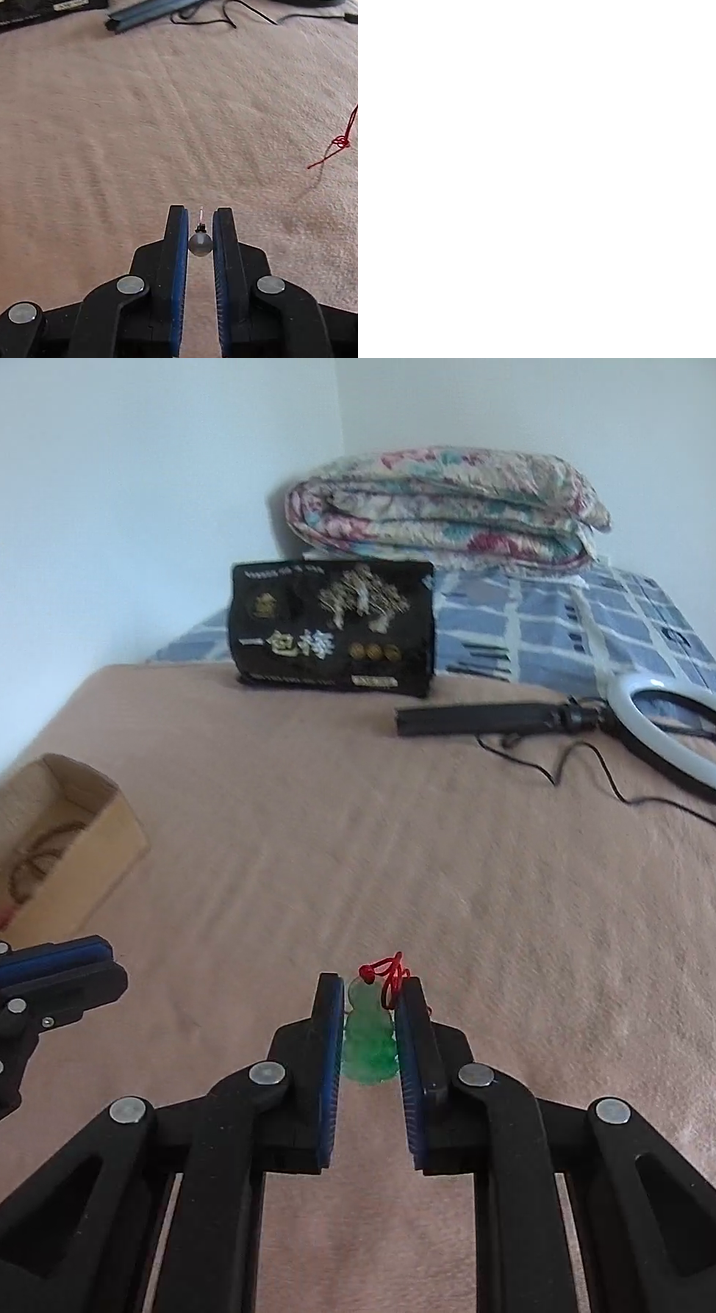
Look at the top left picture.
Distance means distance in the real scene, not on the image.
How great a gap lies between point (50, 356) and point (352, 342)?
0.224 feet

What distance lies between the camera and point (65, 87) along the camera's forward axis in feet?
1.109

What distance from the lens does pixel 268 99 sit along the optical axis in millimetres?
341

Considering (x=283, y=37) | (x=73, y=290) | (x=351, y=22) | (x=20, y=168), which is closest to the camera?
(x=73, y=290)

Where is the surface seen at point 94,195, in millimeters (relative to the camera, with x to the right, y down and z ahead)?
(-66, 14, 266)

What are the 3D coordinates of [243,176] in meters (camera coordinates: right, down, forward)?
(0.053, -0.001, 0.283)

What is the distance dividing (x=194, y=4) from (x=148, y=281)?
0.447 meters

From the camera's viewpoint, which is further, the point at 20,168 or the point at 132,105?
the point at 132,105

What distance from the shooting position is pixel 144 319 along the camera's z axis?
0.077 m

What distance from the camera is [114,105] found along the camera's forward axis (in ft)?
1.065

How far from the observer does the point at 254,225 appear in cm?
25.5

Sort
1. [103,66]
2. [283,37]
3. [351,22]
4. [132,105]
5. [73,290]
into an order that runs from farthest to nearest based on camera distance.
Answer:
[351,22] → [283,37] → [103,66] → [132,105] → [73,290]

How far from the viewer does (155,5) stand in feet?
1.347

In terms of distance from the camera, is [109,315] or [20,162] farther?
[20,162]

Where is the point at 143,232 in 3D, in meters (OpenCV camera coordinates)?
(-0.026, 0.039, 0.249)

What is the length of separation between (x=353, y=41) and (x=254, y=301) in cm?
47.2

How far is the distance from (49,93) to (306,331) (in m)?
0.331

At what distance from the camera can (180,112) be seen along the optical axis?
12.75 inches

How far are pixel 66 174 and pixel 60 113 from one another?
0.073 meters

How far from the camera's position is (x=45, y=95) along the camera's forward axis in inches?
12.95

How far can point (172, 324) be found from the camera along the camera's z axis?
75 mm

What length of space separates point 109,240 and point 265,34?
0.331 meters

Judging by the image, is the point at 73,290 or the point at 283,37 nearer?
the point at 73,290
